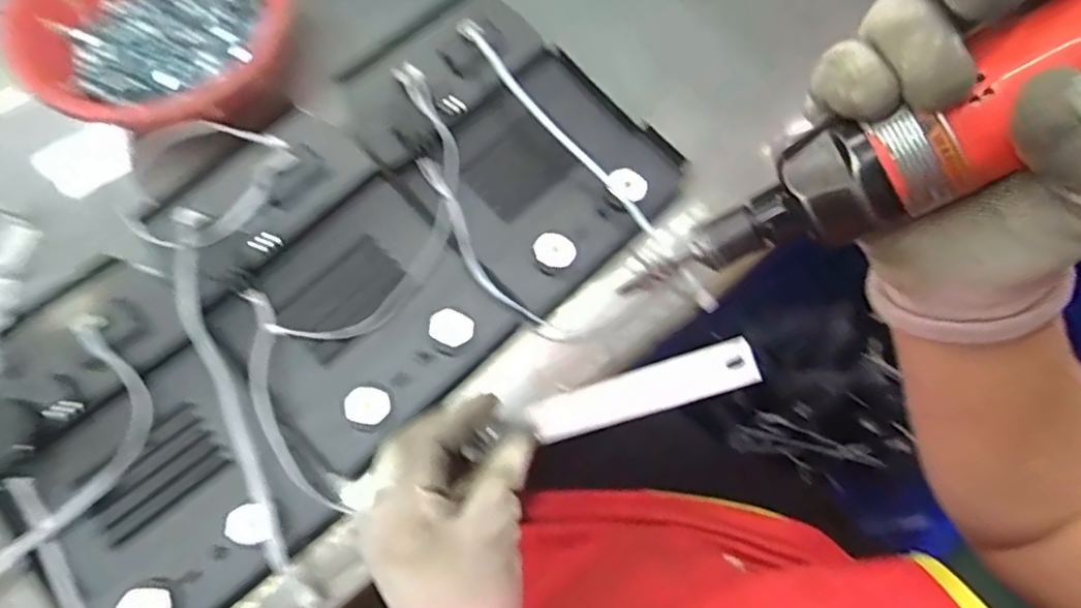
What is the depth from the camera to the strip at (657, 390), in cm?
33.3
